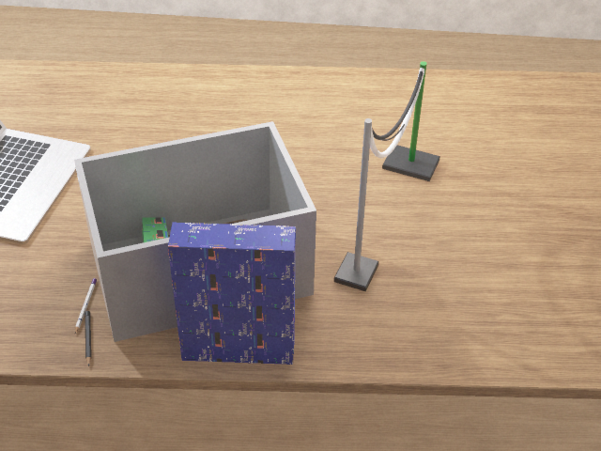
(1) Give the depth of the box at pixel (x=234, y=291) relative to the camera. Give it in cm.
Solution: 155 cm
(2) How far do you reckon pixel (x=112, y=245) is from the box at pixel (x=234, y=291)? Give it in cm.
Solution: 43 cm
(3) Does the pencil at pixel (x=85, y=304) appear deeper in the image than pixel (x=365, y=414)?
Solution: Nope
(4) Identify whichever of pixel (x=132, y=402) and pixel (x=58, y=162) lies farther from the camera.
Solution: Pixel (x=132, y=402)
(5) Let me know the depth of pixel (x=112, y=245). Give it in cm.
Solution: 188 cm
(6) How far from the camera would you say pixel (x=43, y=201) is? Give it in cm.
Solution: 195 cm
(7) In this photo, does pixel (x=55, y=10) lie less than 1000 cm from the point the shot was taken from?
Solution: Yep
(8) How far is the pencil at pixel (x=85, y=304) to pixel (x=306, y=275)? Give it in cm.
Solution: 41 cm
